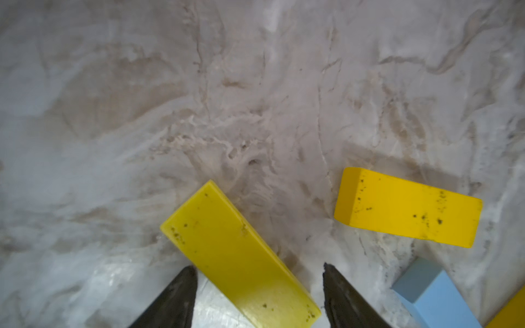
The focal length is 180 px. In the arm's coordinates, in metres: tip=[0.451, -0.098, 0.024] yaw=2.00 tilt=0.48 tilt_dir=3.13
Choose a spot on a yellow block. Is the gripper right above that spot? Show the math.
Yellow block: pixel (238, 255)
Where the gripper would land: (259, 275)
Gap right in the image ≈ -0.010 m
Gap up in the image ≈ 0.011 m
Image right, in the arm's axes = (cos(yaw), sin(yaw)) = (cos(2.00), sin(2.00)) = (-0.416, 0.909)
Image up, in the arm's axes = (-sin(yaw), cos(yaw)) = (-0.909, -0.416)
Move = gap right * image right + gap up * image up = -0.010 * (-0.416, 0.909) + 0.011 * (-0.909, -0.416) = (-0.006, -0.014) m
Goal = tip + move = (0.451, -0.098) + (-0.006, -0.014) = (0.445, -0.112) m
Length of the move = sqrt((-0.006)^2 + (-0.014)^2) = 0.015 m
Lined up (within 0.02 m)? 0.015 < 0.02, so yes
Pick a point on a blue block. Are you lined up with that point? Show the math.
Blue block: pixel (431, 292)
Where the gripper would land: (259, 275)
Gap right in the image ≈ 0.109 m
Gap up in the image ≈ -0.022 m
Image right, in the arm's axes = (cos(yaw), sin(yaw)) = (cos(2.00), sin(2.00)) = (-0.416, 0.909)
Image up, in the arm's axes = (-sin(yaw), cos(yaw)) = (-0.909, -0.416)
Move = gap right * image right + gap up * image up = 0.109 * (-0.416, 0.909) + (-0.022) * (-0.909, -0.416) = (-0.025, 0.108) m
Goal = tip + move = (0.451, -0.098) + (-0.025, 0.108) = (0.426, 0.010) m
Length of the move = sqrt((-0.025)^2 + 0.108^2) = 0.111 m
Lined up (within 0.02 m)? 0.111 >= 0.02, so no
